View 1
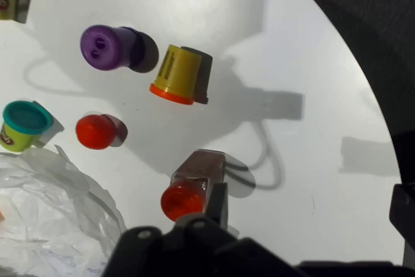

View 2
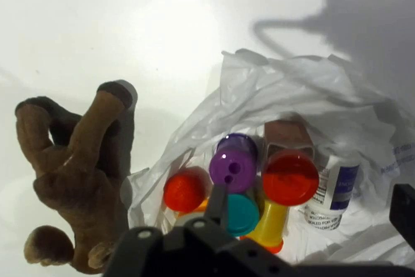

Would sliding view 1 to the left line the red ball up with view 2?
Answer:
no
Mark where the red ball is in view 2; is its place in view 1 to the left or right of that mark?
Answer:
left
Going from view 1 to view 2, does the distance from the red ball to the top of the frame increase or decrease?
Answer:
increase
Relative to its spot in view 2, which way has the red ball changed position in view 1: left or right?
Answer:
left
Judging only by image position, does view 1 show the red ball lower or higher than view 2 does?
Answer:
higher
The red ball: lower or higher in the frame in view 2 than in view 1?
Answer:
lower
